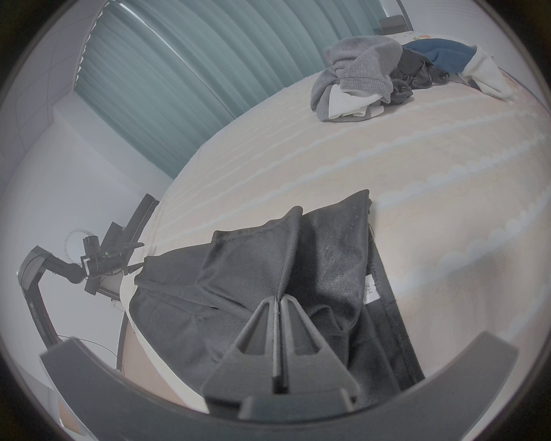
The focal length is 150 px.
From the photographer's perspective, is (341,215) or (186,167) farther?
(186,167)

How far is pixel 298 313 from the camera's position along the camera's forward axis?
0.228 ft

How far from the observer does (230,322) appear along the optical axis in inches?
4.99

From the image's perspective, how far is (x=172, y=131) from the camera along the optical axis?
4.751ft

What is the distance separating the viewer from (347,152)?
0.600ft

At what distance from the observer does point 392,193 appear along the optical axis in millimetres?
122

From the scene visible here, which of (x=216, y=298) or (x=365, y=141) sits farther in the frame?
(x=365, y=141)

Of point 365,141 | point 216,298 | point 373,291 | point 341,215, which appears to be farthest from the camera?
point 365,141

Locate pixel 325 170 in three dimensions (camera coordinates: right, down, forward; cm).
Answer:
(6.8, -6.7, 18.7)

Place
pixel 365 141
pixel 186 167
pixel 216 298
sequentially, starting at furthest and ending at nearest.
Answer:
pixel 186 167 > pixel 365 141 > pixel 216 298

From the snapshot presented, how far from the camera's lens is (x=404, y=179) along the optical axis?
12.0 cm

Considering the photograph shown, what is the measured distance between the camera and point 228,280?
0.155 meters

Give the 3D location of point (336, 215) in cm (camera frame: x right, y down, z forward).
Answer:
(5.4, -0.5, 12.6)

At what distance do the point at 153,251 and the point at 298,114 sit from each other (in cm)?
64.6

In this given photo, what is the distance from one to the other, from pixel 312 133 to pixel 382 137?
134 mm

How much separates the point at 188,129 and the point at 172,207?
1.469 metres

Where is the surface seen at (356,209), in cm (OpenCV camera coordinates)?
(6.8, -0.9, 11.5)

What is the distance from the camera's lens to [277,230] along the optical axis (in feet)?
0.510

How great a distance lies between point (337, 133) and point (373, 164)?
0.336 ft

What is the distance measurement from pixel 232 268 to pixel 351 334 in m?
0.133

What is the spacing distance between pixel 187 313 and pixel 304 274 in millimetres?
180

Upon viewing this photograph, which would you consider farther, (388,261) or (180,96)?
(180,96)

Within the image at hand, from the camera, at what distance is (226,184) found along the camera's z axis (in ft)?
1.113
